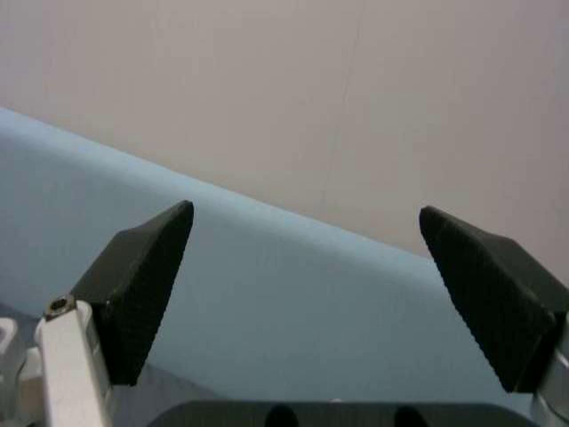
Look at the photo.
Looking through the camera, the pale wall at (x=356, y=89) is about 0.788 meters away.
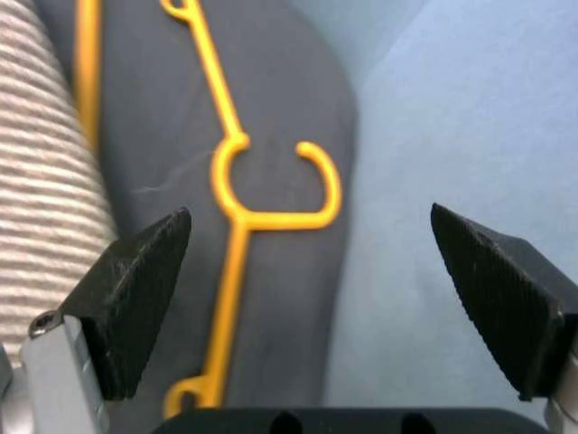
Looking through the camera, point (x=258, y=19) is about 0.304 meters away.
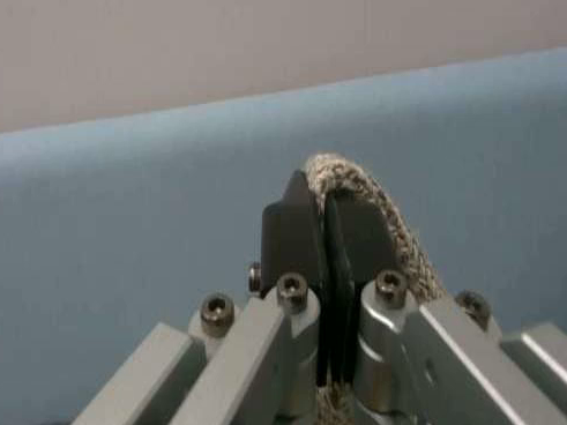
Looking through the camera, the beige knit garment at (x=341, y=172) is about 0.139 meters away.
